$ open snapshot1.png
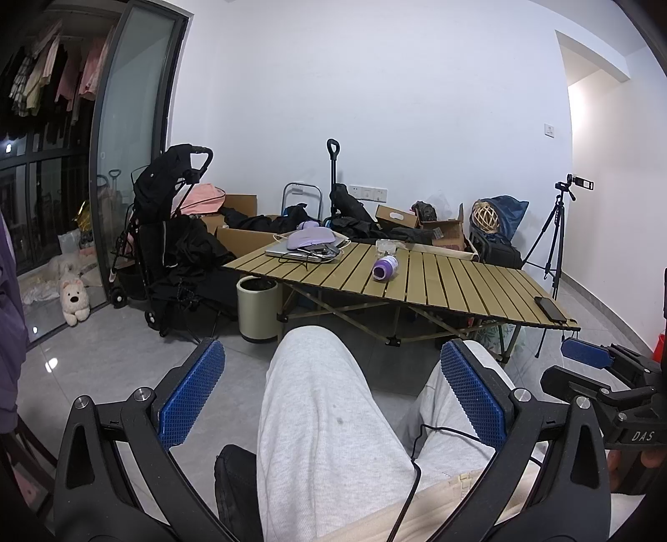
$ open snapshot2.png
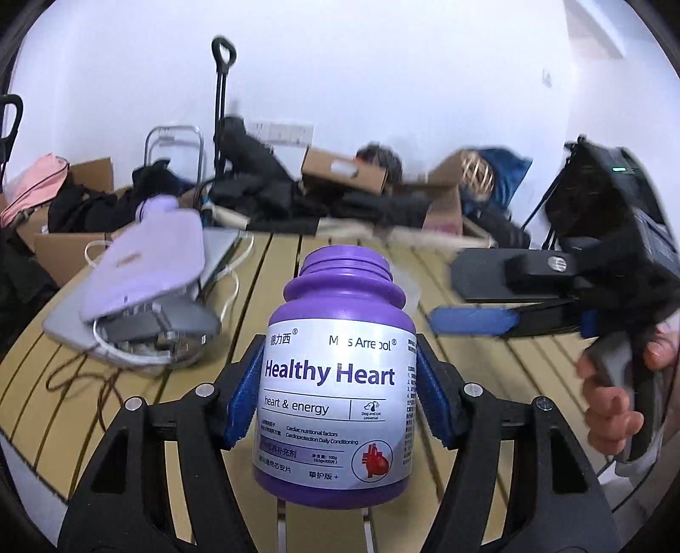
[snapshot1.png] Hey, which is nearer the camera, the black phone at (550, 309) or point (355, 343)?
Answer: The black phone at (550, 309)
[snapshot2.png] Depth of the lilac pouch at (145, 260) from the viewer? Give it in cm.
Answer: Approximately 25.4 cm
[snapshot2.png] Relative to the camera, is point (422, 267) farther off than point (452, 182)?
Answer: No
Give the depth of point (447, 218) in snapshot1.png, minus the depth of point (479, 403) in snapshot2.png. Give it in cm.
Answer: 135.2 cm
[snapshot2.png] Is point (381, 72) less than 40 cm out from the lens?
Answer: No
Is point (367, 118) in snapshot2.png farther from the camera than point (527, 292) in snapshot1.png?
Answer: Yes
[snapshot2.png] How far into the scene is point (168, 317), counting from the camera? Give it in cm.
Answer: Approximately 18.8 cm
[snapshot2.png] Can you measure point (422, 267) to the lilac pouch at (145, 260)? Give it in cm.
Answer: Approximately 45.0 cm
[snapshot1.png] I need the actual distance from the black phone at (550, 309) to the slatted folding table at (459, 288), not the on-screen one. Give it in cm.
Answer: Approximately 32.6 cm
